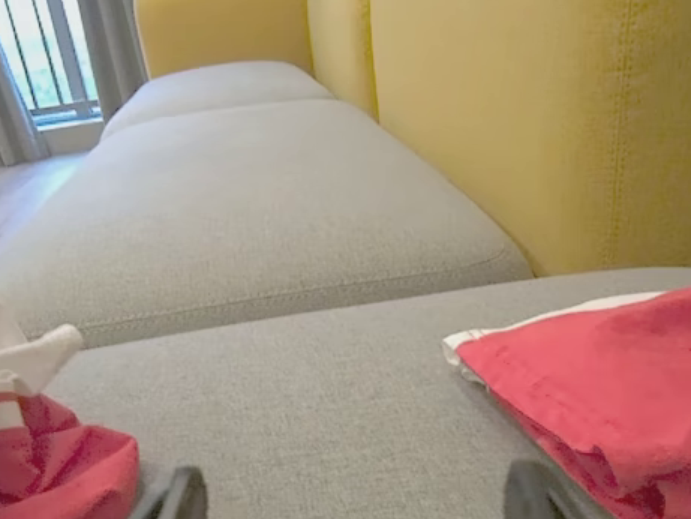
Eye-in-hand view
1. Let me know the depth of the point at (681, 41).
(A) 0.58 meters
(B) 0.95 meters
A
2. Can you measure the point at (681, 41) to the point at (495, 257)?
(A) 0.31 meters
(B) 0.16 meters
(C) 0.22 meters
C
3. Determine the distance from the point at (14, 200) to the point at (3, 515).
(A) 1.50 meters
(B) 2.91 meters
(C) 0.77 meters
B
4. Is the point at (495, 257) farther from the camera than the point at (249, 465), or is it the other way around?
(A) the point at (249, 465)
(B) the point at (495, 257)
B
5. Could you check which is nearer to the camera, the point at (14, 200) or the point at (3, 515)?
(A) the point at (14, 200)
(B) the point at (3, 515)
B
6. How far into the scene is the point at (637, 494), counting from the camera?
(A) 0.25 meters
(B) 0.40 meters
A
